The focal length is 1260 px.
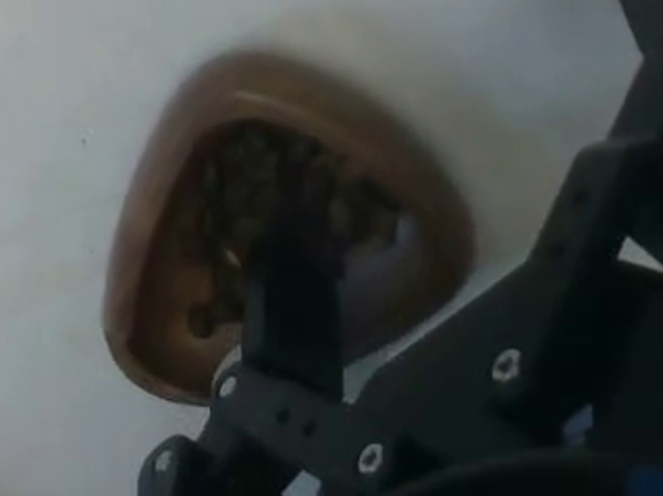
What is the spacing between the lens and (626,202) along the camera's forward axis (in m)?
0.161

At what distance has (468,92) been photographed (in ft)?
0.918

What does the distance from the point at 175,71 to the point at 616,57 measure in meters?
0.096

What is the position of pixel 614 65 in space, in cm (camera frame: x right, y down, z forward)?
(6.0, -3.9, 27.4)

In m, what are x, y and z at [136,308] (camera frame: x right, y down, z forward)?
(-0.045, 0.014, 0.289)

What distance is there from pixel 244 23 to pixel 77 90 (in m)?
0.042

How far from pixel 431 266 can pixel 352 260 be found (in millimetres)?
22

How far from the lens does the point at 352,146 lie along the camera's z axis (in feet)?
0.855

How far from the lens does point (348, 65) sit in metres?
0.279

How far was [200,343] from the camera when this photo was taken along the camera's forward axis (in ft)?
1.029

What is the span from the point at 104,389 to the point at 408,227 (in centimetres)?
9.8

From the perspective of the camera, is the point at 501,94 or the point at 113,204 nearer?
the point at 501,94

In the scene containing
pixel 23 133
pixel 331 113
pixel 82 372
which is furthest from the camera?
pixel 82 372

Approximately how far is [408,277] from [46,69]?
0.095m

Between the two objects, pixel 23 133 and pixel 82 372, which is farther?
pixel 82 372

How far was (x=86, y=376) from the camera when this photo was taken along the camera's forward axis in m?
0.331

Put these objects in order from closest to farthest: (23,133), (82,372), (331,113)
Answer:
(331,113) → (23,133) → (82,372)

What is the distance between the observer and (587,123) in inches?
11.07

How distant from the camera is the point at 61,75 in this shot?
28.6cm

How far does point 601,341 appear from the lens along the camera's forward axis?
0.497ft

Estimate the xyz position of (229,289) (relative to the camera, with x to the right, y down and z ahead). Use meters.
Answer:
(-0.025, 0.010, 0.306)

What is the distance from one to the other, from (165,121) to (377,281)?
0.065m
